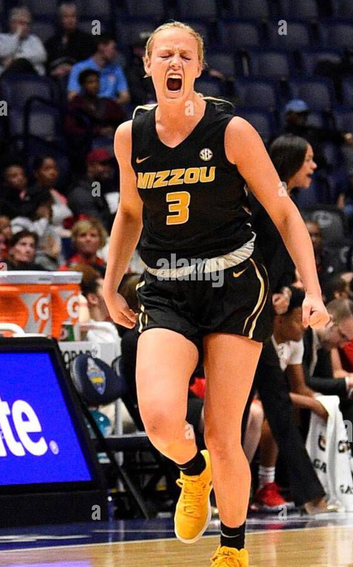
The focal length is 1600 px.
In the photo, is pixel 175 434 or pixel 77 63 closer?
pixel 175 434

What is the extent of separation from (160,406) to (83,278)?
18.5 feet

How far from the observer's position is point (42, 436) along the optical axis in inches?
330

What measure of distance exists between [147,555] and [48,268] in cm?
444

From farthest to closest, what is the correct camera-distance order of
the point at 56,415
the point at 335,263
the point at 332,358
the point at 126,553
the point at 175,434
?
the point at 335,263, the point at 332,358, the point at 56,415, the point at 126,553, the point at 175,434

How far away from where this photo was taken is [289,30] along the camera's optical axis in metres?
16.9

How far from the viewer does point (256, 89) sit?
15647 mm

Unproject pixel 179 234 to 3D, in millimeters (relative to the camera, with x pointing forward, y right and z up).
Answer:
(5107, 11, 156)

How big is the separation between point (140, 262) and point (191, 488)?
7.07 m

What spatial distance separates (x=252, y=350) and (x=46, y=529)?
3396mm

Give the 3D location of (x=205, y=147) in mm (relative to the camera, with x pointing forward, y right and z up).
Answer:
(5121, 92, 436)

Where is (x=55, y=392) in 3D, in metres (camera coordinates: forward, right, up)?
(8.51, -0.65, -0.58)

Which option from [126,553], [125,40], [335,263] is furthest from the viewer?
[125,40]

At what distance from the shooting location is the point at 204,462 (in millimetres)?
5361

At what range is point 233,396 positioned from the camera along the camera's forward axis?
5.10 meters

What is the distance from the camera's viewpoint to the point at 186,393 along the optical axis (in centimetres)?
494

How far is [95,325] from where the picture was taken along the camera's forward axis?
31.9 feet

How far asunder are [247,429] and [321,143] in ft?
20.3

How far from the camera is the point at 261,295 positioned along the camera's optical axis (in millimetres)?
5185

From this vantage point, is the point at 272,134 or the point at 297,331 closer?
the point at 297,331

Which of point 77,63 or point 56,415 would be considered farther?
point 77,63

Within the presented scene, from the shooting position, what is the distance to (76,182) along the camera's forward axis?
13314mm

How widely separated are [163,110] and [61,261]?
6.83 meters
